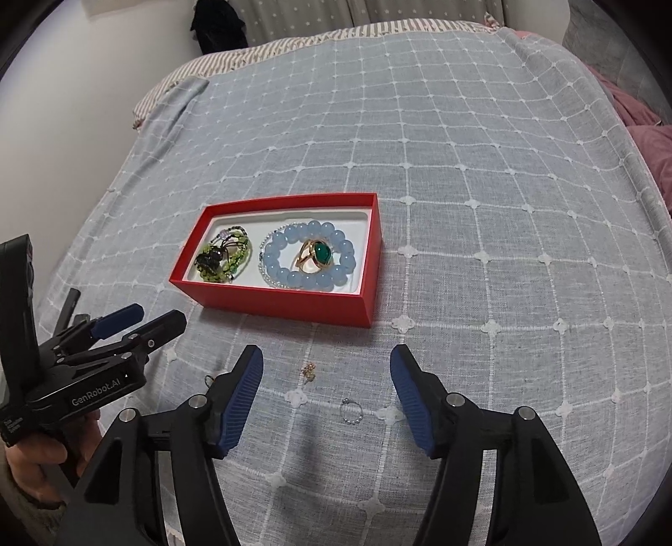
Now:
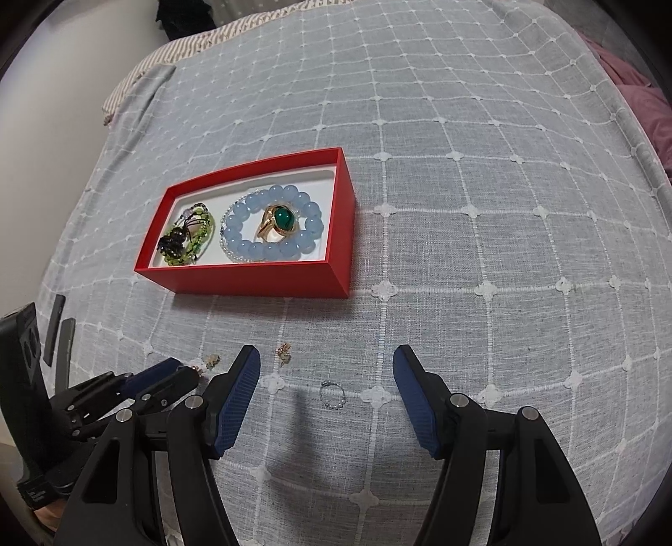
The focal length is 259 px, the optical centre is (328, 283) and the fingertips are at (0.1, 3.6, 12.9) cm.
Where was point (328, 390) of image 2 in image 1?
[348, 407]
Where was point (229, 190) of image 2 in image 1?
[268, 218]
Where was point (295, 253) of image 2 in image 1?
[329, 285]
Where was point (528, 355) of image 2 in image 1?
[525, 386]
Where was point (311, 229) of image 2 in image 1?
[345, 265]
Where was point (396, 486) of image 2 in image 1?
[402, 496]
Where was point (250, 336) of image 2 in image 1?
[278, 354]
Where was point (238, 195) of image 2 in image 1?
[276, 225]
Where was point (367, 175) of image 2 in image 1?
[393, 217]
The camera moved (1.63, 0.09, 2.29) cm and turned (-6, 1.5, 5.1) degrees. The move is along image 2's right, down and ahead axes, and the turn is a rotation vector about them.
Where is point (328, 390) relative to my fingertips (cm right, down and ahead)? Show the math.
Same point in image 1: (348, 407)
Lens distortion: too large to triangulate
Depth ≈ 15.5 cm
Right of the camera ≈ 0.0 cm
Down from the camera ≈ 6.8 cm
From the fingertips = (right, down, depth) - fingertips = (0.0, 6.8, 15.5) - (0.1, 3.6, 12.9) = (-0.1, 3.2, 2.6) cm
Between the fingers? no
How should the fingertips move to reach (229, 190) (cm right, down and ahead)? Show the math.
Same point in image 1: (268, 218)
Lens distortion: too large to triangulate
Depth ≈ 20.1 cm
Right of the camera ≈ -8.5 cm
Down from the camera ≈ -8.0 cm
From the fingertips = (right, down, depth) - fingertips = (-8.5, -8.0, 20.1) - (0.1, 3.6, 12.9) = (-8.6, -11.6, 7.2) cm
Between the fingers? no
